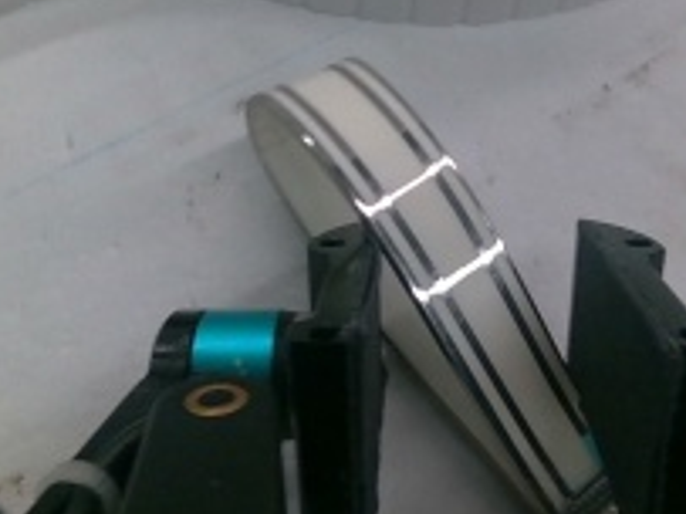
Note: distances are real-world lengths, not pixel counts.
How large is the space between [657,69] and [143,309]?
105 millimetres

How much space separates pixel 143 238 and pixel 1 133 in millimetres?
32

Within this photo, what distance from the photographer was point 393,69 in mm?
136

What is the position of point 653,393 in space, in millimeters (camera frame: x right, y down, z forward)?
(32, 14, 73)

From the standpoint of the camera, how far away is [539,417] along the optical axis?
0.09m

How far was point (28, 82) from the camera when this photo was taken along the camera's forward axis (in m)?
0.13

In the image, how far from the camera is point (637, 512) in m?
0.08

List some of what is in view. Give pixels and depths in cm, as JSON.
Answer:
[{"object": "white loop strap", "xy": [413, 235], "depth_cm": 9.4}]

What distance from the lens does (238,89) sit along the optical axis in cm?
13.3

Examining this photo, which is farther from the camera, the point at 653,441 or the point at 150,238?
the point at 150,238

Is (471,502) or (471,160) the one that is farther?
(471,160)

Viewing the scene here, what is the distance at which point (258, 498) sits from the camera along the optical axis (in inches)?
2.20

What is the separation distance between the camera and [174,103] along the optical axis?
131 millimetres

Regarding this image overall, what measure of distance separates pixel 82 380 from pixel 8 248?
0.083ft

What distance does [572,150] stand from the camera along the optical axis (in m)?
0.13

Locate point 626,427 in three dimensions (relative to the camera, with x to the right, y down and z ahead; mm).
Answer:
(32, 19, 79)

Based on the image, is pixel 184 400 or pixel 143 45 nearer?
pixel 184 400
